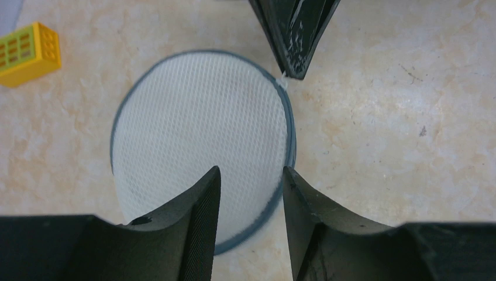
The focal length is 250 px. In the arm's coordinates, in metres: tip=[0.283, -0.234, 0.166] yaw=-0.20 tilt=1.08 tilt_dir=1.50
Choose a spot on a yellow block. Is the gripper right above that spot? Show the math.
Yellow block: at (29, 52)
Going straight down, the gripper lands at: (266, 177)
Gap right in the image ≈ -0.358 m
Gap up in the image ≈ 0.184 m
Image right, in the arm's axes = (cos(yaw), sin(yaw)) = (cos(-0.20), sin(-0.20)) = (0.980, -0.199)
Image up, in the arm's axes = (-sin(yaw), cos(yaw)) = (0.199, 0.980)
Move = gap right · image right + gap up · image up = -0.358 · (0.980, -0.199) + 0.184 · (0.199, 0.980) = (-0.314, 0.252) m
Goal = tip + move = (0.283, -0.234) + (-0.314, 0.252) = (-0.031, 0.018) m
Length of the move = √((-0.314)² + 0.252²) = 0.403 m
Lined up (within 0.02 m)? 0.403 ≥ 0.02, so no
